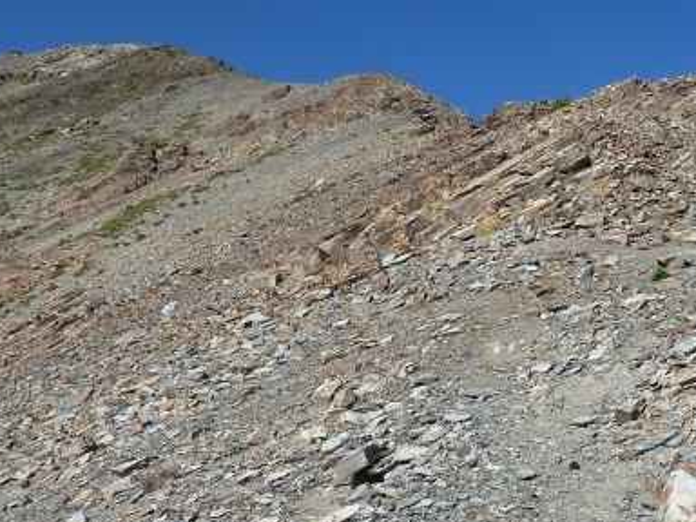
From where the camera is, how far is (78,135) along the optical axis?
5145cm

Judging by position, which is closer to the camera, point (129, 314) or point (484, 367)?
point (484, 367)

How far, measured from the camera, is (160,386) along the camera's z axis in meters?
12.1

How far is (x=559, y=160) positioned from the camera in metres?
15.0

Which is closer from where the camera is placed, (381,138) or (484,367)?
(484,367)

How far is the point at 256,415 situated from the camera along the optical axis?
31.7 ft

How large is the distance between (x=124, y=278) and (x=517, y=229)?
11214mm

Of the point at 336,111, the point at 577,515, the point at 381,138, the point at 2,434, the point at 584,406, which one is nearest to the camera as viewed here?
the point at 577,515

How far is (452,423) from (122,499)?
3.33 metres

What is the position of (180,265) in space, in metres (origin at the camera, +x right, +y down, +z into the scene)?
(-3.80, 0.14, 20.10)

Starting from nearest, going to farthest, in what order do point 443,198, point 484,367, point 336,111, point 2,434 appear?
point 484,367 → point 2,434 → point 443,198 → point 336,111

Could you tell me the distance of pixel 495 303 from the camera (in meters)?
10.8

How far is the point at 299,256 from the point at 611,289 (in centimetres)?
752

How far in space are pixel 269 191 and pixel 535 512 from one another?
847 inches

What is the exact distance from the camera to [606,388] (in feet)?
25.1

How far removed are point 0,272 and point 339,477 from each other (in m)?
22.2

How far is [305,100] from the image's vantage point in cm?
4122

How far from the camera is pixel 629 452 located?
246 inches

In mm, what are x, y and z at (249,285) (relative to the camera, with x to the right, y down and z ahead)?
(-1785, 473, 15947)

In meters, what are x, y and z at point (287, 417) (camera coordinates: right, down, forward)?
(-0.65, 1.73, 9.31)

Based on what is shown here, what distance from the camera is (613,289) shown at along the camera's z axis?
9905 millimetres

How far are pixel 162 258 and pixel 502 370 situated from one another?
47.7ft

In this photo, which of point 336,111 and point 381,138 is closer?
point 381,138
